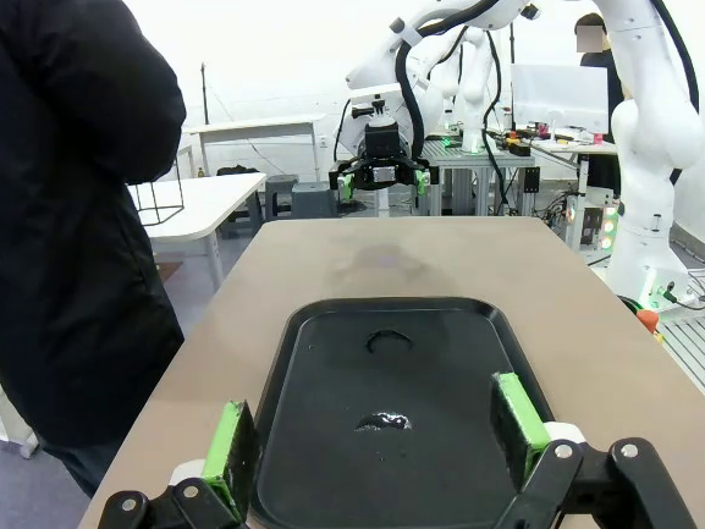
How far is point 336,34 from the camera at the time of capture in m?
3.547

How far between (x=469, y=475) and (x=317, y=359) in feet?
0.713

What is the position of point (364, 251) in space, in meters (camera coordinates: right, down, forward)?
(0.021, -0.023, 0.764)

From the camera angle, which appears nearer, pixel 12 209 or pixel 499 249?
pixel 12 209

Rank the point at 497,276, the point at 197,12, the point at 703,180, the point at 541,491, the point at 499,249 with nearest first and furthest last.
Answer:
1. the point at 541,491
2. the point at 497,276
3. the point at 499,249
4. the point at 703,180
5. the point at 197,12

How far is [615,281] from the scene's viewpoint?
77.6 centimetres

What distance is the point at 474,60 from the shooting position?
7.122 feet

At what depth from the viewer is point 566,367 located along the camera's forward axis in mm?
438

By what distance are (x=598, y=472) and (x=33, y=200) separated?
0.466m

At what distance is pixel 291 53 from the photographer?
3644 millimetres

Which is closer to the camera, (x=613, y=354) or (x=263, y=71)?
(x=613, y=354)

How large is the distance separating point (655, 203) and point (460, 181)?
78.79 inches

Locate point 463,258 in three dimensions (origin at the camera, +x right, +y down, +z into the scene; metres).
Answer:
(0.183, -0.010, 0.716)

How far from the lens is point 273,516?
29.4 centimetres

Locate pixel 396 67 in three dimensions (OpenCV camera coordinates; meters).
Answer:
(0.062, -0.279, 0.583)

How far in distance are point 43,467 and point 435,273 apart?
4.957ft

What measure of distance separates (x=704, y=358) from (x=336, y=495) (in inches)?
26.73

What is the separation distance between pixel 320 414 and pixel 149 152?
1.034ft

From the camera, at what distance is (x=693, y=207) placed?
2.513 m

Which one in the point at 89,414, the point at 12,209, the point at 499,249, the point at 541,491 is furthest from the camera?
the point at 499,249

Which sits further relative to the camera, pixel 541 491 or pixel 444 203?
pixel 444 203

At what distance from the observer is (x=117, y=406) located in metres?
0.467

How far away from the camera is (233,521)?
0.271ft
